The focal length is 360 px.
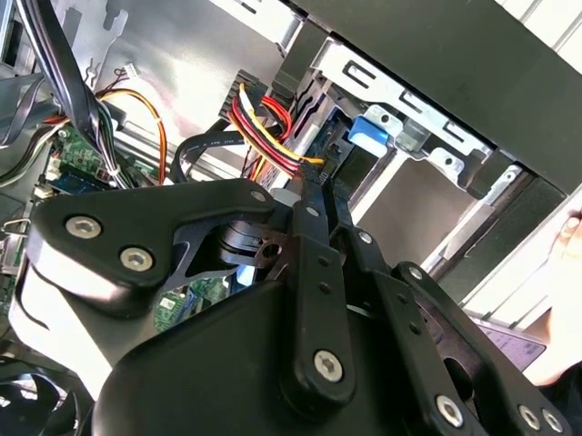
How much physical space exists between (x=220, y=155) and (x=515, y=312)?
1.238 feet

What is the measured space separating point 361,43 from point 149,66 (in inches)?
8.48

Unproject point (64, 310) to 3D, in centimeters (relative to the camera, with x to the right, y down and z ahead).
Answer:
(-4.2, 1.8, 6.7)

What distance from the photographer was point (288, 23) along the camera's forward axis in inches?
4.79

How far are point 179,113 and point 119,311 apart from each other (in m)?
0.258

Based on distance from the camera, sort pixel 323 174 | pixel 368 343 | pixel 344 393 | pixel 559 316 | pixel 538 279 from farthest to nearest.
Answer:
pixel 559 316, pixel 538 279, pixel 323 174, pixel 368 343, pixel 344 393

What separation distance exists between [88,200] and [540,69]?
15.0 centimetres

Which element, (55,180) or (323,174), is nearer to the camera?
(323,174)

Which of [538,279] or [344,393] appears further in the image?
[538,279]

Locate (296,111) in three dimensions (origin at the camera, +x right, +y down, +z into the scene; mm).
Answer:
(5, -66, 227)

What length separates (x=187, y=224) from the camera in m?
0.087

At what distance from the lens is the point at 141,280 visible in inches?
2.63

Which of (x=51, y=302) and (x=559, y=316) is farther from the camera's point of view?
(x=559, y=316)

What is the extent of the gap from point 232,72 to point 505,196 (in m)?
0.217

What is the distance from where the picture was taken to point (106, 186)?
300mm

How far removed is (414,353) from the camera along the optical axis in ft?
0.243

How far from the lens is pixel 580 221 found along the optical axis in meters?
0.348

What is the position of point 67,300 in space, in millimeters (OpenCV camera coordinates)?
(-41, 16, 67)

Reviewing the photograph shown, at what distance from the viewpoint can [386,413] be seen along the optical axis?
0.222 feet

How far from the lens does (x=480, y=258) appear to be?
16.3 centimetres

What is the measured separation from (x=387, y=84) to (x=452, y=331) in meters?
0.087

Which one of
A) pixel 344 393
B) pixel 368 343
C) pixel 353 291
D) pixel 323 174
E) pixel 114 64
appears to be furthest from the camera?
pixel 114 64

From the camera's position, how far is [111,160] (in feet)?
0.739
